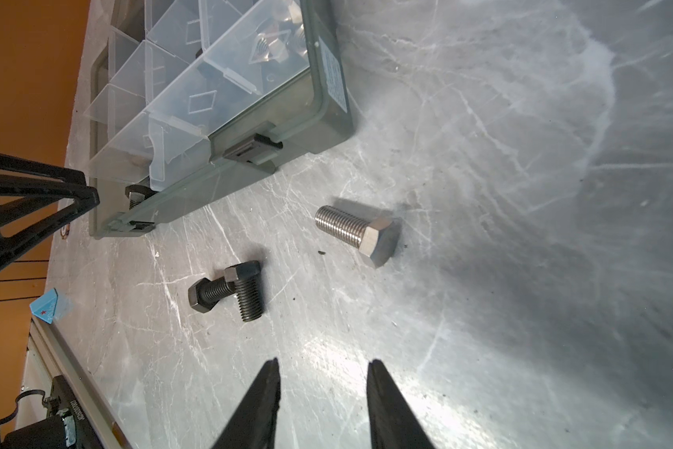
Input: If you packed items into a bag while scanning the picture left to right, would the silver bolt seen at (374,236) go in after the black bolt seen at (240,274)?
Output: yes
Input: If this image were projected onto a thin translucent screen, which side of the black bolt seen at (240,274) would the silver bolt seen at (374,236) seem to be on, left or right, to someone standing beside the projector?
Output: right
